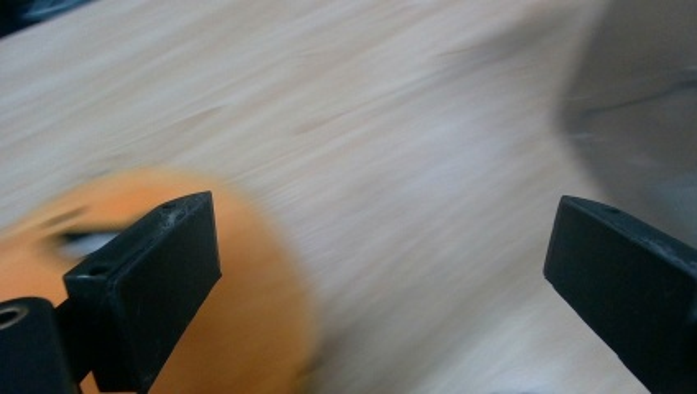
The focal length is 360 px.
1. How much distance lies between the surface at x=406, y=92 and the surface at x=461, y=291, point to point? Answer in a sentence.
In the real scene, the surface at x=406, y=92 and the surface at x=461, y=291 are separated by 13.9cm, point to point.
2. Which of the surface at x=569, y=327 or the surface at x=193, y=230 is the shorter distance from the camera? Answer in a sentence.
Comparing how far the surface at x=569, y=327 and the surface at x=193, y=230 are from the camera, the nearer is the surface at x=193, y=230.
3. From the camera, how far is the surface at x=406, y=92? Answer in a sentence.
From the viewpoint of this photo, the surface at x=406, y=92 is 24.9cm away.
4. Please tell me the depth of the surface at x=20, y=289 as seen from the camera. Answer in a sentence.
From the viewpoint of this photo, the surface at x=20, y=289 is 20.9cm away.
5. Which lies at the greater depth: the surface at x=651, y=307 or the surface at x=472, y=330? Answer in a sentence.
Of the surface at x=651, y=307 and the surface at x=472, y=330, the one sitting further away is the surface at x=472, y=330.
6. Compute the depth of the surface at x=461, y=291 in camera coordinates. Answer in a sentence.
From the viewpoint of this photo, the surface at x=461, y=291 is 18.6cm away.
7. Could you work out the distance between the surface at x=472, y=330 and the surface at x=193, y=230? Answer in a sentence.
A string stretched from the surface at x=472, y=330 to the surface at x=193, y=230 would measure 14.9cm.
